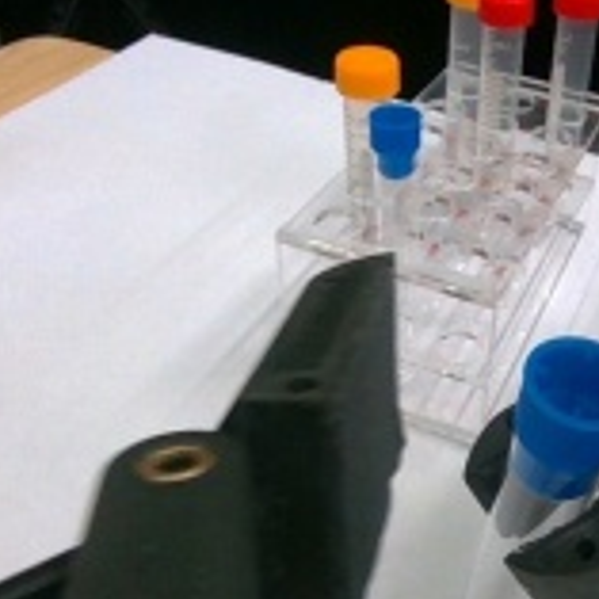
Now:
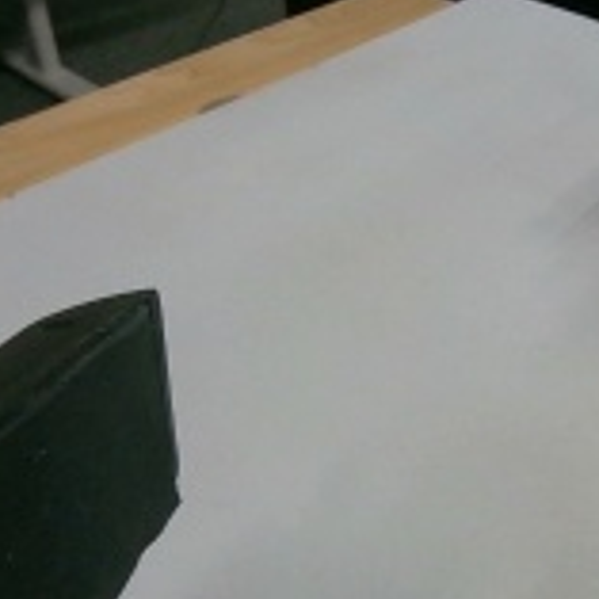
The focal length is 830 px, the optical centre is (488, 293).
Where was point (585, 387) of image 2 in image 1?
out of view
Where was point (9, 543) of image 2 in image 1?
on the gripper
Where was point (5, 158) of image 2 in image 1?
out of view
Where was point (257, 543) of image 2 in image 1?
out of view
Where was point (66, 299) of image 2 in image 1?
out of view
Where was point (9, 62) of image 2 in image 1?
out of view
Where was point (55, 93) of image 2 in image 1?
out of view
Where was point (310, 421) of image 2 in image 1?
out of view
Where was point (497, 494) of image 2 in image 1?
out of view
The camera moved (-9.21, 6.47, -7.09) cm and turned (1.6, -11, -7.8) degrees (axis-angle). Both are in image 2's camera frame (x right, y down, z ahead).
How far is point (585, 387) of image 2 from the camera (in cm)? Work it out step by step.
In image 1: out of view, so can't triangulate
Estimated depth ≈ 31.9 cm
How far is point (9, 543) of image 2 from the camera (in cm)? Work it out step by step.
In image 1: it moves with the camera, so can't triangulate
Estimated depth ≈ 6.5 cm
